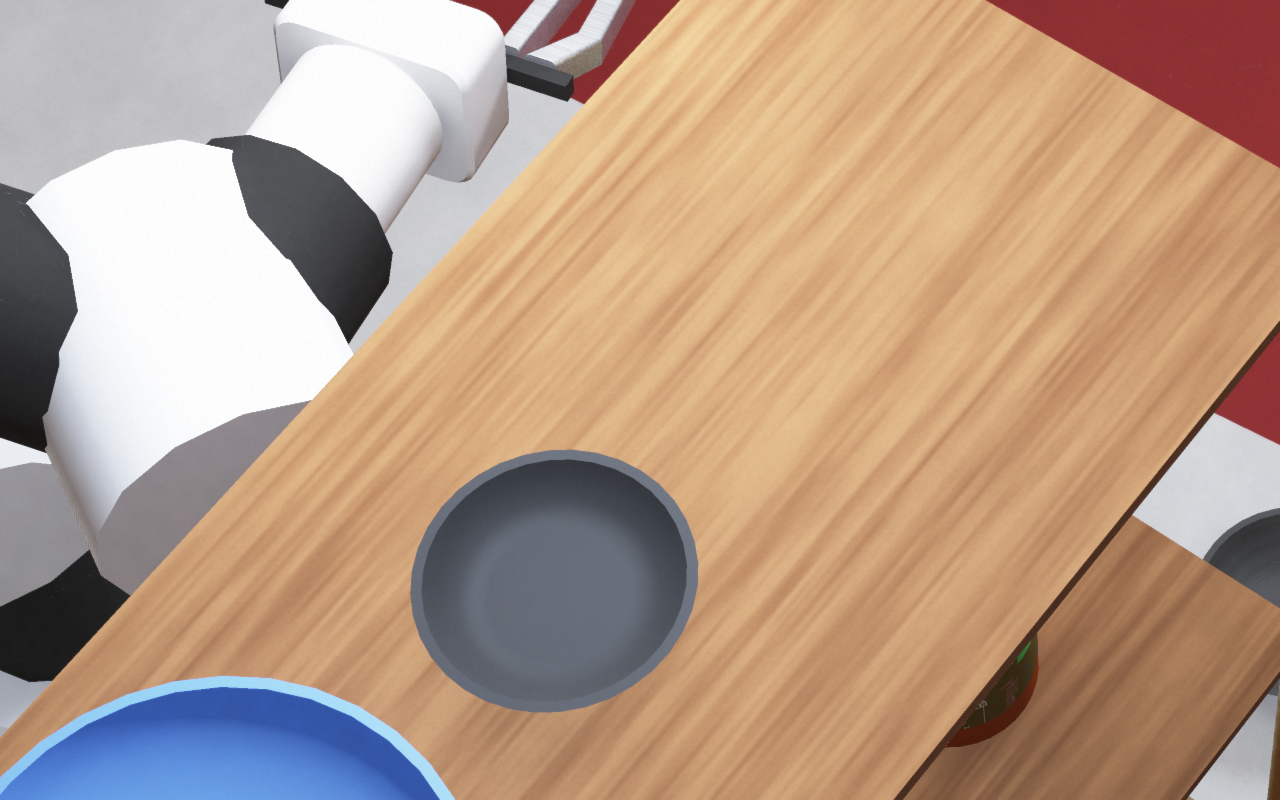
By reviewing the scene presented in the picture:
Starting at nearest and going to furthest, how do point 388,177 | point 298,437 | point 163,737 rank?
point 163,737 → point 298,437 → point 388,177

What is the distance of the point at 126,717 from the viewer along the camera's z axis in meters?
0.829

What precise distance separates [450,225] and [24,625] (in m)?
0.308

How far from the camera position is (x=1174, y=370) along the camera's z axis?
0.879m

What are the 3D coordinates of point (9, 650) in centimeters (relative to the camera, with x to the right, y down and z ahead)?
(-27.2, 10.8, 142.0)

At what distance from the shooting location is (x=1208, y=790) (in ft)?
4.579

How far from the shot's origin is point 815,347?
896 millimetres

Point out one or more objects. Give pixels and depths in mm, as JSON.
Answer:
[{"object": "bowl", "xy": [554, 581], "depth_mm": 868}]

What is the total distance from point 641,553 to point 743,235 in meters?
0.103

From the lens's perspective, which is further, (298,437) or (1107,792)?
(1107,792)

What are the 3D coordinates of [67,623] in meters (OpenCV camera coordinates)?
(-0.245, 0.096, 1.411)

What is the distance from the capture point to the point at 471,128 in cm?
110.7

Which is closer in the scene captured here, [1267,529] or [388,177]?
[388,177]

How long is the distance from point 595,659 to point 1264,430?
142.2 cm

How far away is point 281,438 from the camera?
90.4 centimetres

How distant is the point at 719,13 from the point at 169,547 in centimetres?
23.9

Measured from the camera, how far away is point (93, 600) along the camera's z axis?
1416 millimetres

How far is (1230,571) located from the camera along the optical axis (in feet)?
4.693
